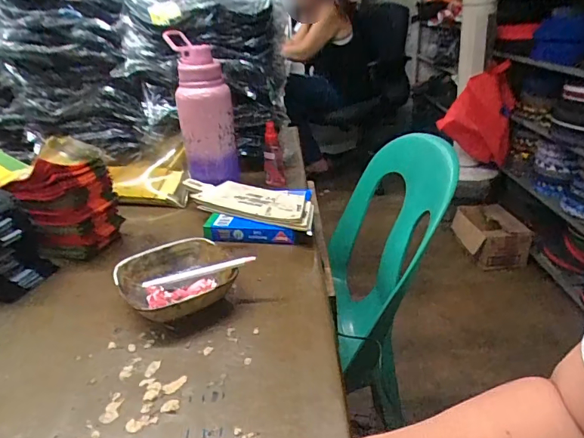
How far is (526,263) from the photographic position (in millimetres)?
1718

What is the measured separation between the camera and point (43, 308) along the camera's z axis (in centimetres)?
54.0

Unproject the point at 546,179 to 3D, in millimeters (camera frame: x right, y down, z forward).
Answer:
(987, -154, 1709)

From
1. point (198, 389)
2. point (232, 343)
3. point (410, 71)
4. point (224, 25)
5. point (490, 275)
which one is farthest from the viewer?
point (410, 71)

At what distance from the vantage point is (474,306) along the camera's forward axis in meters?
1.66

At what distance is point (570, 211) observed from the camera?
147.3 cm

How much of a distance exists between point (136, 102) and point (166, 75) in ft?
0.43

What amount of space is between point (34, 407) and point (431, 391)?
44.87 inches

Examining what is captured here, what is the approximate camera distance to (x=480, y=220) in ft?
6.17

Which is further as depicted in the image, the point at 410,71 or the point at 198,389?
the point at 410,71

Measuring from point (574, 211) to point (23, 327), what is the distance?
158.0cm

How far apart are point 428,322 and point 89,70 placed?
1.30m

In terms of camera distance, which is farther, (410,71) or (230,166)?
(410,71)

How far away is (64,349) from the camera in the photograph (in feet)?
1.55

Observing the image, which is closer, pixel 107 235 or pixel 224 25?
pixel 107 235

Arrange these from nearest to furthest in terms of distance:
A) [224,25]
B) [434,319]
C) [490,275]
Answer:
[224,25], [434,319], [490,275]

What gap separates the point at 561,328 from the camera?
57.17 inches

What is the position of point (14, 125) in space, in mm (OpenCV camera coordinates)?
(-581, -196, 931)

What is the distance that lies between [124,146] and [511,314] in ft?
4.68

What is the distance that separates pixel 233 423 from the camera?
1.248ft

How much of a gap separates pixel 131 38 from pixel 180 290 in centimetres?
50.0

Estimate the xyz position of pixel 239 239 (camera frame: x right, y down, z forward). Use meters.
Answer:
(-0.078, 0.031, 0.651)

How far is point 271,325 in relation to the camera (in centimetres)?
49.0
